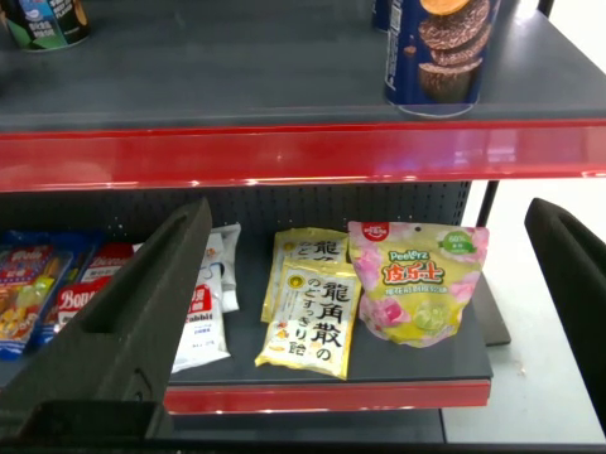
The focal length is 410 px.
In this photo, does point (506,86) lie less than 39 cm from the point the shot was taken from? yes
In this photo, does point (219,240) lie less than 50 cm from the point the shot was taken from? no
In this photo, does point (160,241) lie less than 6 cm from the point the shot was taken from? no
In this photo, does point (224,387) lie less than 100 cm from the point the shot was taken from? yes
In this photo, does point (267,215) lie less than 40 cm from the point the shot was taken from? no
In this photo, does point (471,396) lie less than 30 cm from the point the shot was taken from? no
